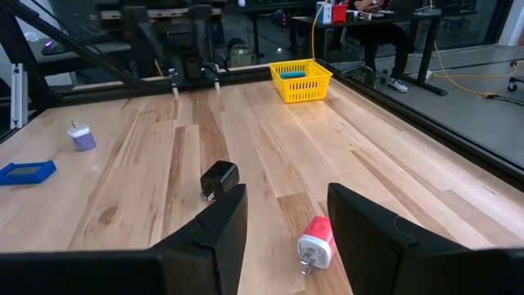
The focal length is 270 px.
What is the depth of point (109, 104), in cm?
67.8
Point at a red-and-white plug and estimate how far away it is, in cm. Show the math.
Location: (315, 245)
Endpoints: (311, 222), (321, 268)
Size in pixels = sqrt((321 - 311)**2 + (268 - 222)**2) = 47 px
Actual size ~ 4.0 cm
Depth = focal length * actual size / size in pixels = 270 * 4.0 / 47 = 23.0 cm
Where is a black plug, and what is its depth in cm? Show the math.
Location: (219, 179)
Endpoints: (201, 193), (235, 165)
Size in pixels = sqrt((235 - 201)**2 + (193 - 165)**2) = 44 px
Actual size ~ 5.3 cm
Depth = focal length * actual size / size in pixels = 270 * 5.3 / 44 = 32.5 cm
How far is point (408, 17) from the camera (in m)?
3.038
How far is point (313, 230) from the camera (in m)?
0.234
